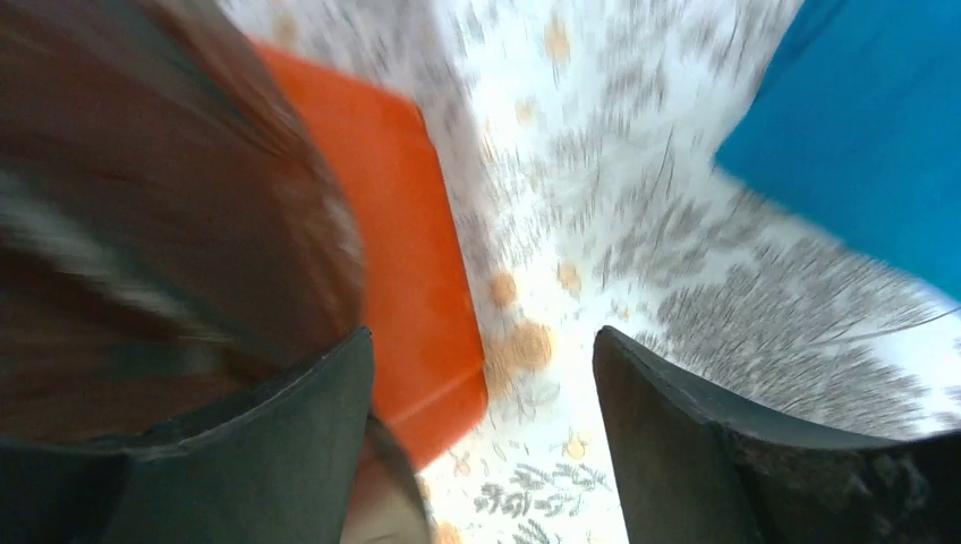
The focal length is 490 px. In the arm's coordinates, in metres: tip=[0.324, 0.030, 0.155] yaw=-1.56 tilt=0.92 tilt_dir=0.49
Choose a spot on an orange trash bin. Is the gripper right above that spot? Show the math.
Orange trash bin: at (365, 124)
Going straight down, the gripper lands at: (621, 289)
Offset right in the image ≈ -0.113 m
Offset up in the image ≈ 0.089 m
Image right, in the arm's axes = (cos(yaw), sin(yaw)) = (cos(-1.56), sin(-1.56)) = (0.011, -1.000)
Image up, in the arm's axes = (-sin(yaw), cos(yaw)) = (1.000, 0.011)
Move = offset right × image right + offset up × image up = -0.113 × (0.011, -1.000) + 0.089 × (1.000, 0.011) = (0.088, 0.114) m
Goal = tip + move = (0.324, 0.030) + (0.088, 0.114) = (0.412, 0.144) m
Length of the move = √(0.088² + 0.114²) = 0.144 m
Lined up (within 0.02 m)? 0.144 ≥ 0.02, so no
